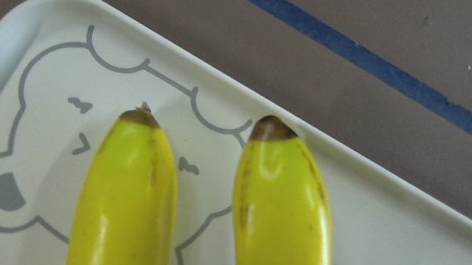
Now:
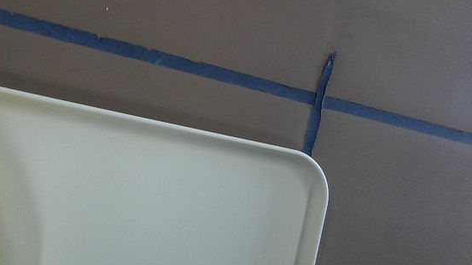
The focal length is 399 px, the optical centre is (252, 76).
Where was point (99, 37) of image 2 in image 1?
[452, 103]
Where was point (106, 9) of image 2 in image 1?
[471, 68]
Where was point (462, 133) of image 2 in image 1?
out of view
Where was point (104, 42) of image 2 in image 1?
[457, 112]
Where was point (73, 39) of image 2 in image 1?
[420, 98]
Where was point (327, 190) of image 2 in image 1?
out of view
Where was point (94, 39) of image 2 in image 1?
[446, 105]
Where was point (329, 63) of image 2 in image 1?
out of view
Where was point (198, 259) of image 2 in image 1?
out of view
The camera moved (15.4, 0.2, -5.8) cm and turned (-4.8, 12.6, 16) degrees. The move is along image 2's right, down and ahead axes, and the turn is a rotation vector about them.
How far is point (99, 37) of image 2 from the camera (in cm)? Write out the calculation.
In image 1: (452, 103)
Lens distortion: small
Without the rotation = (452, 103) rotated by (4.8, -12.6, -16) degrees = (348, 29)
Disparity in x = 348 − 99 = 249 px
Pixels from centre = 348 − 252 = 96 px
Depth = (focal length × move right − pixels from centre × move ahead) / disparity = (399 × 15.4 − 96 × (-5.8)) / 249 = (6144.6 − (-556.8)) / 249 = 6701.4 / 249 = 26.9 cm
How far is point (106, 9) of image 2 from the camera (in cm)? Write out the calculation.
In image 1: (471, 68)
Lens distortion: small
Without the rotation = (471, 68) rotated by (4.8, -12.6, -16) degrees = (356, -7)
Disparity in x = 356 − 106 = 250 px
Pixels from centre = 356 − 252 = 104 px
Depth = (focal length × move right − pixels from centre × move ahead) / disparity = (399 × 15.4 − 104 × (-5.8)) / 250 = (6144.6 − (-603.2)) / 250 = 6747.8 / 250 = 27.0 cm
